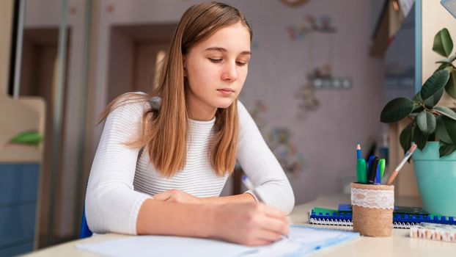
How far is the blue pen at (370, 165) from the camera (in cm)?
71.2
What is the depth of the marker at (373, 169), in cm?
70.5
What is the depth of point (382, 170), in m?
0.704
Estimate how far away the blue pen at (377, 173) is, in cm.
70.4
